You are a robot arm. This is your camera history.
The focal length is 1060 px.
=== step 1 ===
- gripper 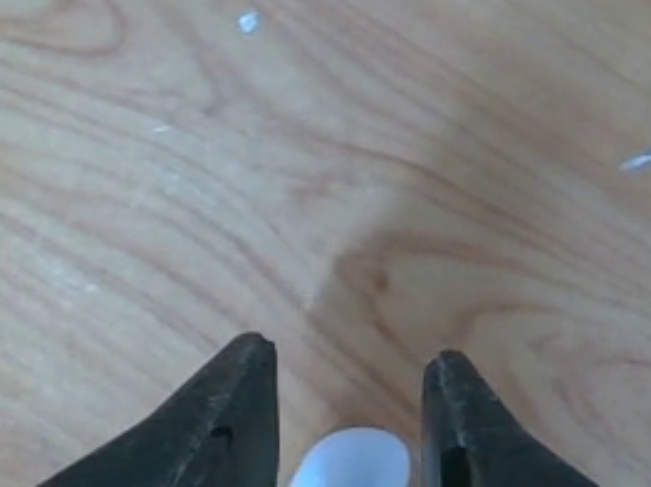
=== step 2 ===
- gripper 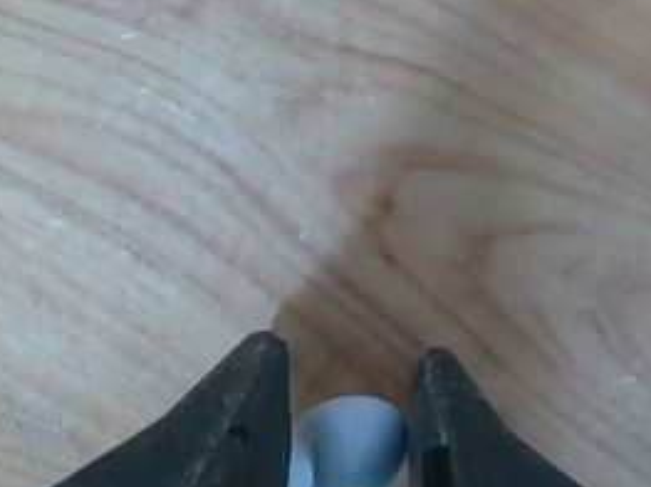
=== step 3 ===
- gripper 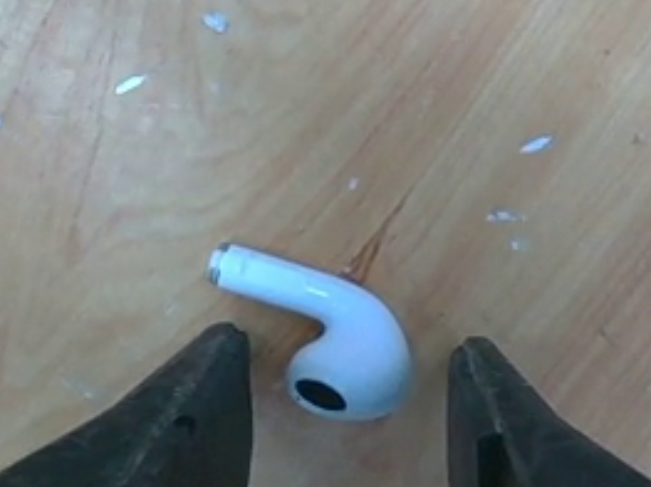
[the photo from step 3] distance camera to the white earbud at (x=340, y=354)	145 millimetres
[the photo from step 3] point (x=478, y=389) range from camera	121 millimetres
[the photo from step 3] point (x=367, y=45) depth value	139 millimetres
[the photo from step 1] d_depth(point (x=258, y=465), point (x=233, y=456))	24 millimetres
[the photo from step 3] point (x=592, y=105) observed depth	139 millimetres
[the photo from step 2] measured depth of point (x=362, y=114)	145 millimetres
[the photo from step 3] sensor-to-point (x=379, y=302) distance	147 millimetres
